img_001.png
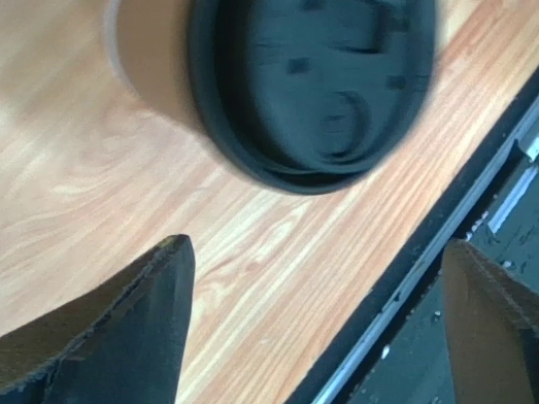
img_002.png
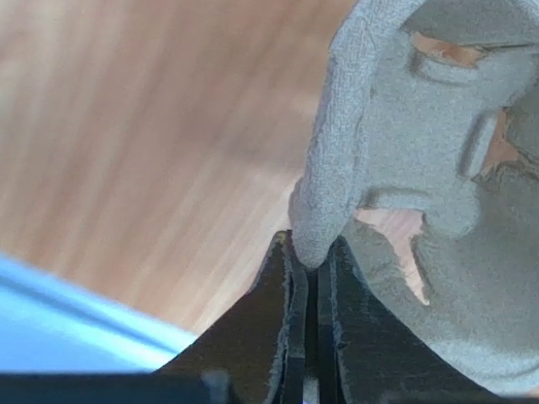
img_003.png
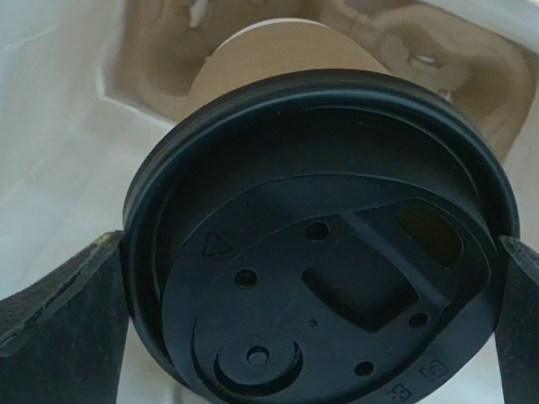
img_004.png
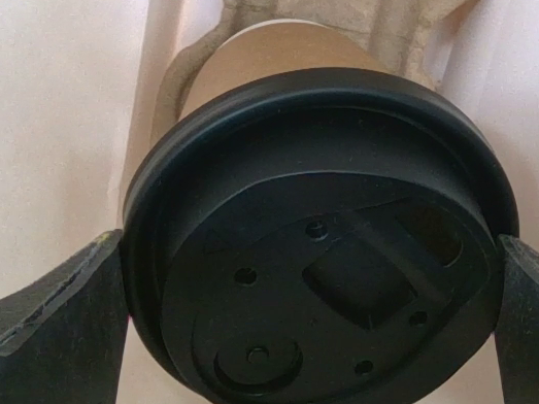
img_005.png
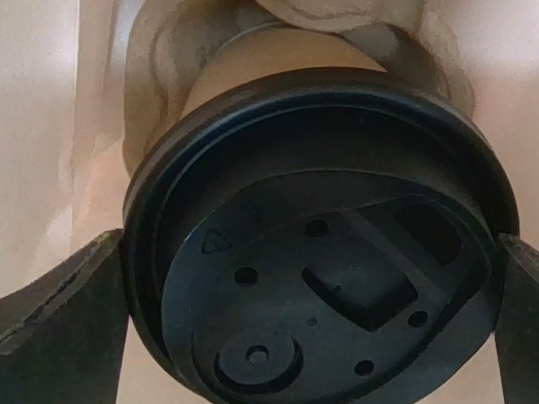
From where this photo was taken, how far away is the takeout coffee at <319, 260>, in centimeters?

12.5 cm

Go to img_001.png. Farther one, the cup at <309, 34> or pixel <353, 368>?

pixel <353, 368>

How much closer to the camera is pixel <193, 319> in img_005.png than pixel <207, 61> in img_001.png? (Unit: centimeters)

4.6 cm

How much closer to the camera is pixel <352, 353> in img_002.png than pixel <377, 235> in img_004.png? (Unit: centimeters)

4.1 cm

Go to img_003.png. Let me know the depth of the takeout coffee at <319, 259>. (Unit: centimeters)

13.0 cm

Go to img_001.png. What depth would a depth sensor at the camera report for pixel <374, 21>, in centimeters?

18.6 cm

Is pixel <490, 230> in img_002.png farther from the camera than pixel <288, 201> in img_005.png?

yes

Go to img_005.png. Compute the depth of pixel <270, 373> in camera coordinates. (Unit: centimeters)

14.0 cm

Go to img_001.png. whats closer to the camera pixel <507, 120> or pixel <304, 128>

pixel <304, 128>

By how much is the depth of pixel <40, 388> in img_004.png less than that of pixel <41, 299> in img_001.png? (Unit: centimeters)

16.0 cm

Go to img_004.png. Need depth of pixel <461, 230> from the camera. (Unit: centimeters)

12.6 cm

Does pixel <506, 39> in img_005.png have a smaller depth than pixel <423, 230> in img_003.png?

no

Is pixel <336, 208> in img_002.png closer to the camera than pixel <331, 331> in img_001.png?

yes

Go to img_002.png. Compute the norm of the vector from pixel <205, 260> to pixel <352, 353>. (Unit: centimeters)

16.6 cm

